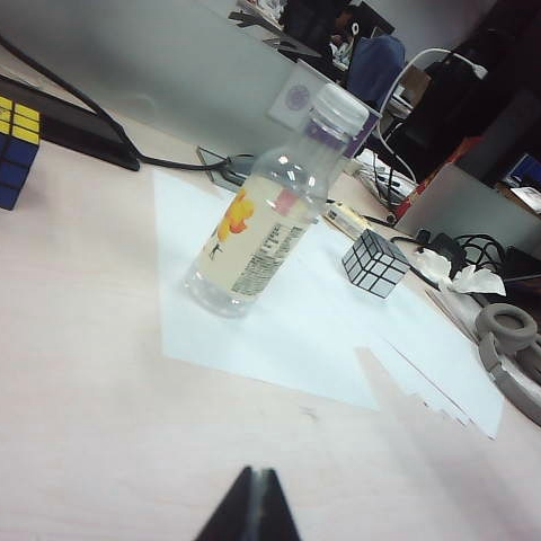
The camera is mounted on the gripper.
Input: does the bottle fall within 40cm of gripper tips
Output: yes
